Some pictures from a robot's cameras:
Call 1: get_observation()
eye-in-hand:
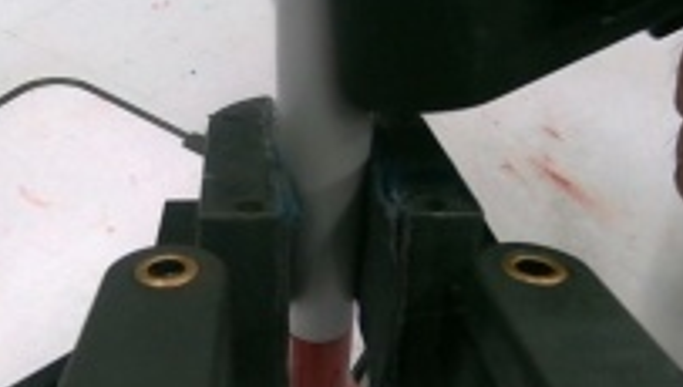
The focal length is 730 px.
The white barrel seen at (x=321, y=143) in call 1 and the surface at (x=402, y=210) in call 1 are 1.5 cm apart.
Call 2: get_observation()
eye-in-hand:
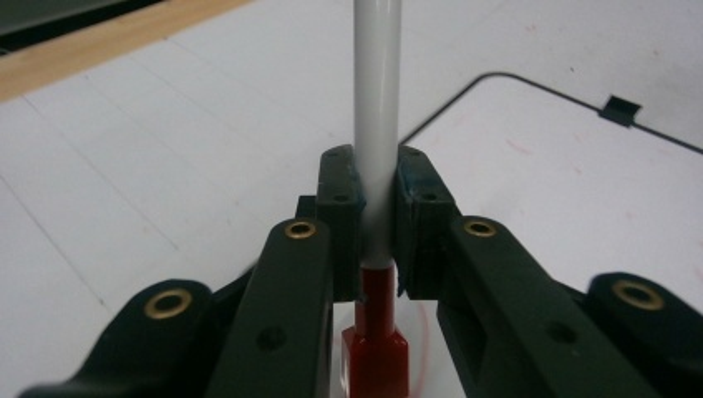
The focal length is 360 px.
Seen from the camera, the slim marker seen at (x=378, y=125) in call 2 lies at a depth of 9.2 cm.
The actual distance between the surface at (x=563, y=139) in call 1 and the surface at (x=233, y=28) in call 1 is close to 15.2 cm.
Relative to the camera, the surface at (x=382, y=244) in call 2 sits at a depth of 9.6 cm.
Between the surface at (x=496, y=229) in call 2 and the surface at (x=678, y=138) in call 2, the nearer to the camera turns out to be the surface at (x=496, y=229) in call 2.
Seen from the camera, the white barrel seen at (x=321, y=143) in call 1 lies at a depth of 9.1 cm.
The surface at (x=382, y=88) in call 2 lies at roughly 8.9 cm from the camera.
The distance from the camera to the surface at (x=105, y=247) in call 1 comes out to 21.3 cm.
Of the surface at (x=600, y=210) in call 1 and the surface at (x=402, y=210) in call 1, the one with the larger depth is the surface at (x=600, y=210) in call 1.
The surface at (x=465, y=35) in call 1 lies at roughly 8.4 cm from the camera.
